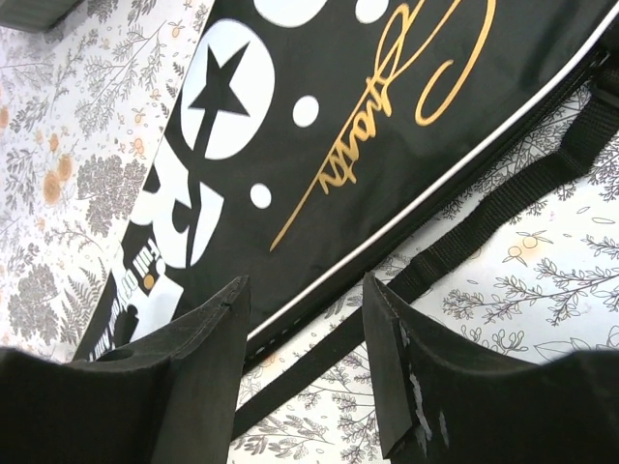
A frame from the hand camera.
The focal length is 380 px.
Determine if the end effector, advanced 200 millimetres along its pointing direction, would still be short of the black webbing strap. no
What lateral correction lines the TCP up with the black webbing strap (millimeters)? A rough figure will do. 140 millimetres right
